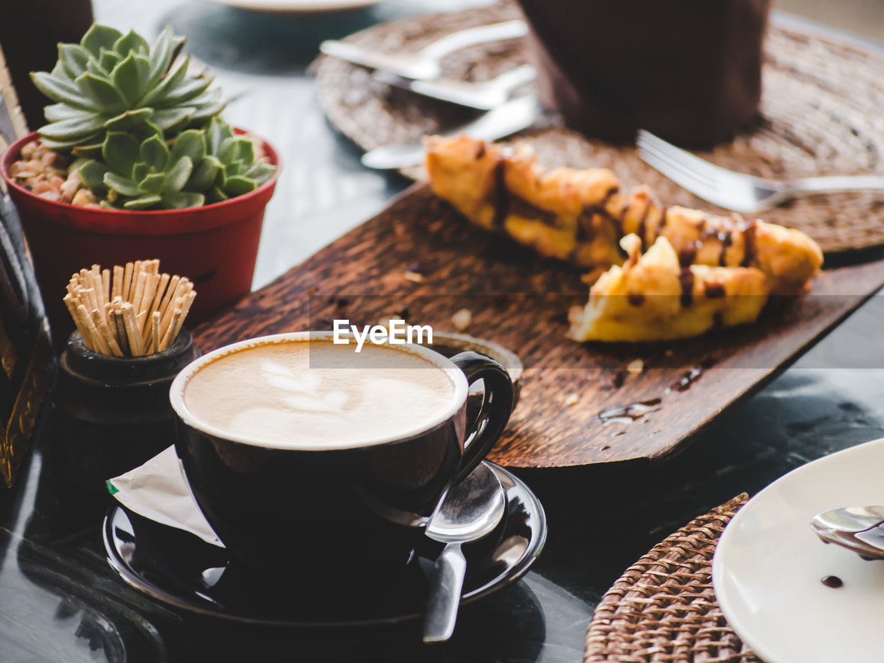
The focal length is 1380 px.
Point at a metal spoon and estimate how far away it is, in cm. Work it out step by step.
Location: (455, 531)
Endpoints: (429, 641), (485, 464)
Apparent size = sqrt((485 - 429)^2 + (641 - 464)^2) = 186 px
Actual size: about 6.3 cm
Distance from the camera = focal length * actual size / apparent size = 1380 * 6.3 / 186 = 46.7 cm
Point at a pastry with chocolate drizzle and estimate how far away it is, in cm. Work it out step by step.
Location: (606, 214)
Endpoints: (429, 171), (818, 267)
Apparent size = sqrt((818 - 429)^2 + (267 - 171)^2) = 401 px
Actual size: about 20.8 cm
Distance from the camera = focal length * actual size / apparent size = 1380 * 20.8 / 401 = 71.6 cm
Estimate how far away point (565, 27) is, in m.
0.838
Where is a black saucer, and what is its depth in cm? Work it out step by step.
Location: (312, 599)
Endpoints: (121, 577), (531, 563)
Apparent size = sqrt((531 - 121)^2 + (577 - 563)^2) = 410 px
Actual size: about 13.2 cm
Distance from the camera = focal length * actual size / apparent size = 1380 * 13.2 / 410 = 44.4 cm
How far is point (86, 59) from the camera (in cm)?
57.5
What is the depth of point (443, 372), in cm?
46.8
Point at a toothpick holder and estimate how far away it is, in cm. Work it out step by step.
Location: (113, 409)
Endpoints: (63, 473), (182, 328)
Apparent size = sqrt((182 - 63)^2 + (473 - 328)^2) = 188 px
Actual size: about 6.8 cm
Distance from the camera = focal length * actual size / apparent size = 1380 * 6.8 / 188 = 49.9 cm
